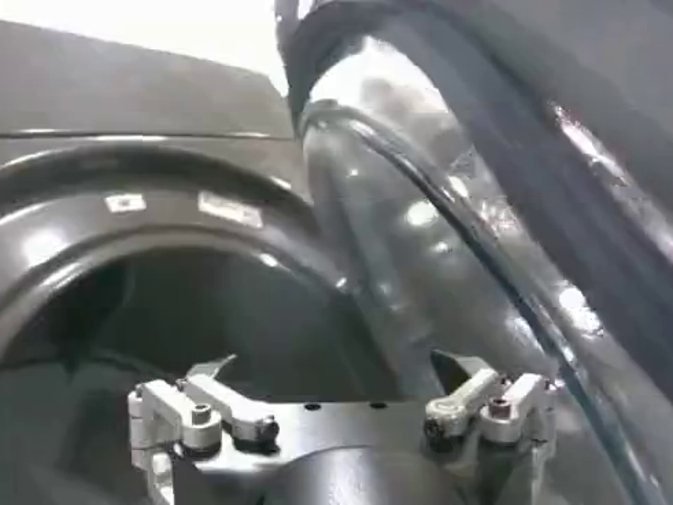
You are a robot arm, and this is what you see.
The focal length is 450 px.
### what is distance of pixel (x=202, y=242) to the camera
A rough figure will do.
Around 44 cm.

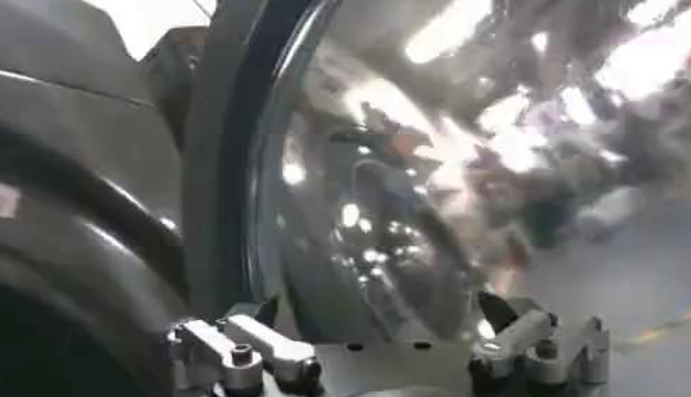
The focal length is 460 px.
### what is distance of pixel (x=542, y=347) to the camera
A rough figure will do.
Around 15 cm.

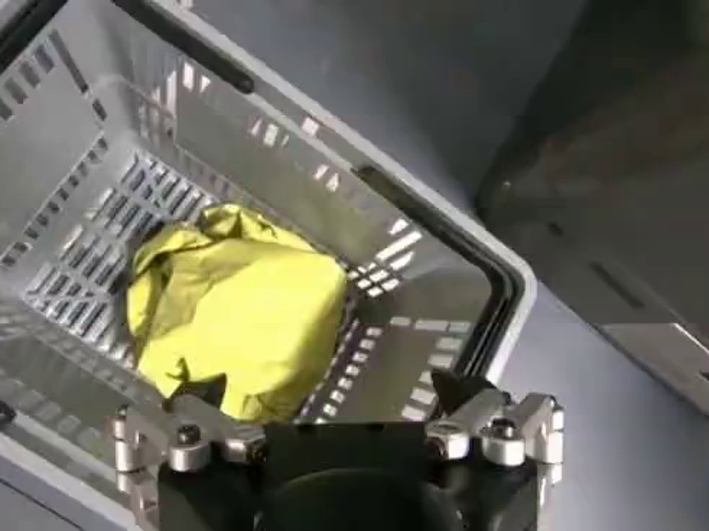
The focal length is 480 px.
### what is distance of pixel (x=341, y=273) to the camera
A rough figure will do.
Around 49 cm.

